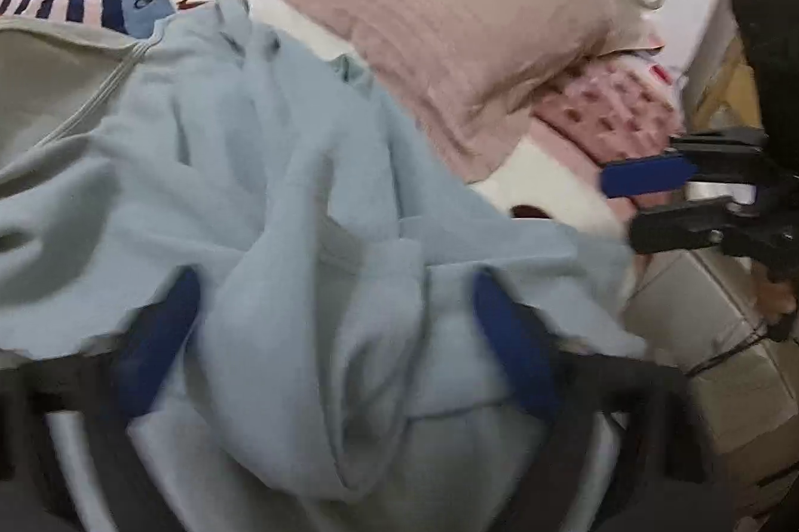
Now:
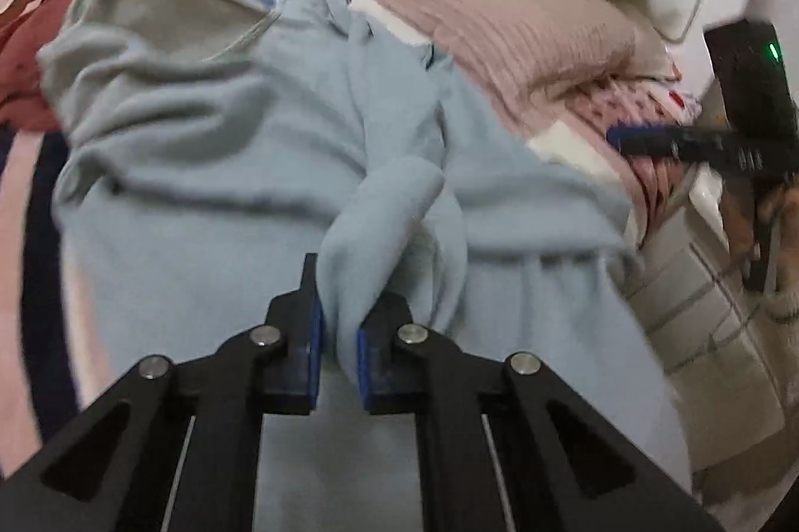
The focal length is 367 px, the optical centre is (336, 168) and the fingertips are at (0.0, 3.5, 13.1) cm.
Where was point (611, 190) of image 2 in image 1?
[602, 242]
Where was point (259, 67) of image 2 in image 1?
[96, 145]
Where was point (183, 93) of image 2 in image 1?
out of view
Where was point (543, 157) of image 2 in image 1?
[505, 207]
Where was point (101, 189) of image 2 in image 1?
out of view
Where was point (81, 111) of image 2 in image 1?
out of view
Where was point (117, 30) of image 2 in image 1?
out of view
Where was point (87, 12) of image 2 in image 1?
out of view
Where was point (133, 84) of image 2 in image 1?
out of view
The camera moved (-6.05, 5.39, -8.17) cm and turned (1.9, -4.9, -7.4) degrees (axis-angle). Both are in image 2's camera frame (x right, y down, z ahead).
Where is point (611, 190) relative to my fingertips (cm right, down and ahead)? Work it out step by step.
Match in image 1: (602, 242)
Lens distortion: too large to triangulate
Estimated depth: about 23.3 cm
Right of the camera: about 22.2 cm
Down from the camera: about 1.8 cm
From the fingertips = (right, down, depth) - fingertips = (22.2, 1.8, 23.3) - (0.0, 3.5, 13.1) = (22.2, -1.7, 10.2) cm
Is that point where the fingertips would close? no
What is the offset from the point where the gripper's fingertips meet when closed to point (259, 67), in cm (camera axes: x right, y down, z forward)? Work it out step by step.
Match in image 1: (96, 145)
Lens distortion: too large to triangulate
Estimated depth: about 26.8 cm
Right of the camera: about -5.8 cm
Down from the camera: about -7.7 cm
From the fingertips = (right, down, depth) - fingertips = (-5.8, -7.7, 26.8) - (0.0, 3.5, 13.1) = (-5.8, -11.2, 13.7) cm
Is that point where the fingertips would close? no
